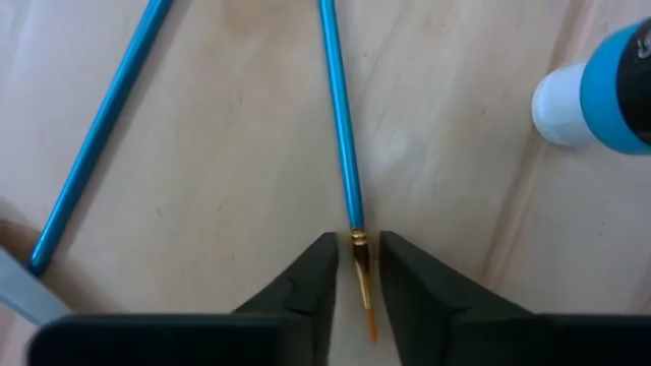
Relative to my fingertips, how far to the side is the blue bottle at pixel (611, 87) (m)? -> 0.050 metres to the right.
